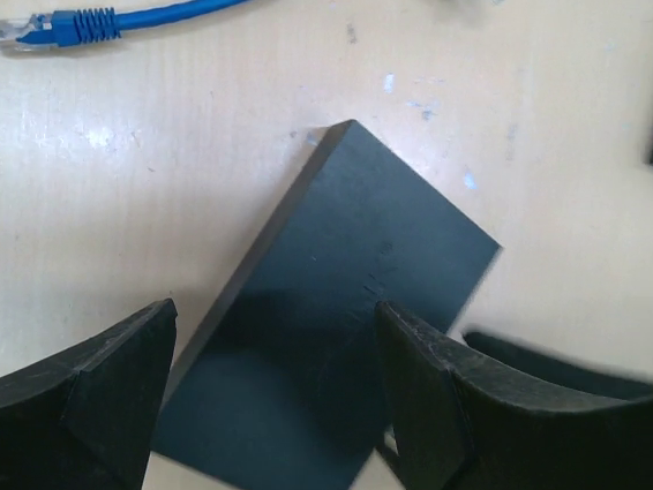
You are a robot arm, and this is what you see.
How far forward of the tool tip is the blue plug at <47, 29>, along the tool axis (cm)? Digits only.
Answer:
8.1
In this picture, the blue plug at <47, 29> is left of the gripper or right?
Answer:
left
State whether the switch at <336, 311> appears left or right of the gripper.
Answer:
right
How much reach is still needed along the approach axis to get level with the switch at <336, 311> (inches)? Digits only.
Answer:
0.9
